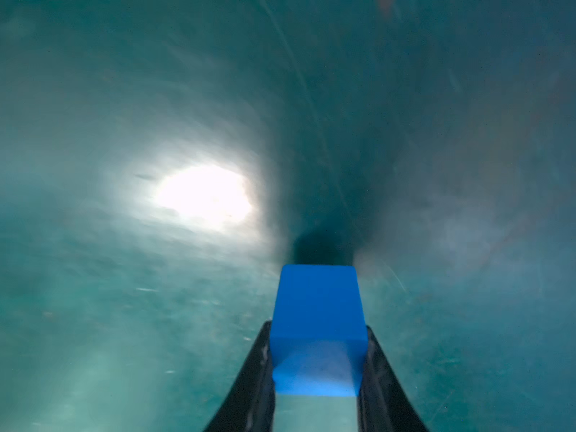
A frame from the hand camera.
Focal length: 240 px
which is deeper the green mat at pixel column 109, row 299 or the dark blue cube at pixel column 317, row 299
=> green mat
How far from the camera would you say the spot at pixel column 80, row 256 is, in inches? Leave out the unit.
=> 4.5
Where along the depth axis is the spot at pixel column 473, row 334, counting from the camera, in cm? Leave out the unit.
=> 12.6
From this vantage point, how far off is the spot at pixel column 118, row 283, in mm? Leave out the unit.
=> 119
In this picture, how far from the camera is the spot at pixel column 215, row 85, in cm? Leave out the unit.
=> 8.1
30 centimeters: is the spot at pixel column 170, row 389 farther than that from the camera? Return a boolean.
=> false
